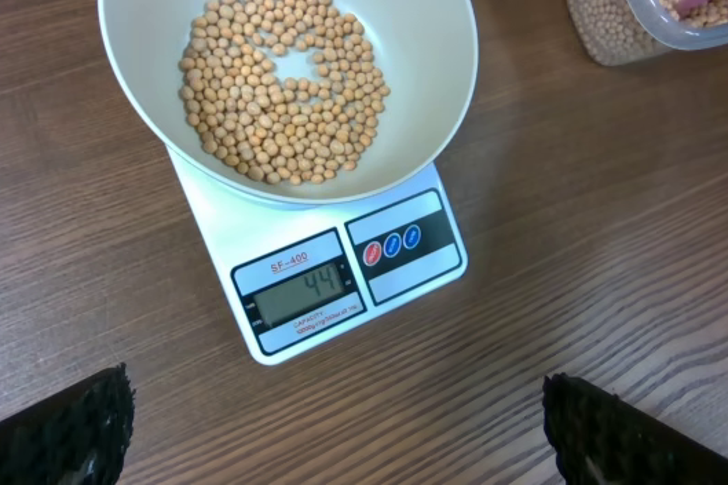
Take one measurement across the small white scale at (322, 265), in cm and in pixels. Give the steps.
True span ≈ 15.0 cm
Opposite edges: (213, 261), (437, 172)
Apparent span = √((437 − 213)² + (261 − 172)²) = 241 px
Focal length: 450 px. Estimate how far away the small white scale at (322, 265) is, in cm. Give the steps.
Depth = focal length × true span ÷ apparent span = 450 × 15.0 ÷ 241 = 28.0 cm
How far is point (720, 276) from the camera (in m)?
0.37
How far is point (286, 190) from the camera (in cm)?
23.7
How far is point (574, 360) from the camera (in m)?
0.33
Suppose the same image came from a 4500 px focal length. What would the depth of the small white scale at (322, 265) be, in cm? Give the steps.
Depth = focal length × true span ÷ apparent span = 4500 × 15.0 ÷ 241 = 280.1 cm
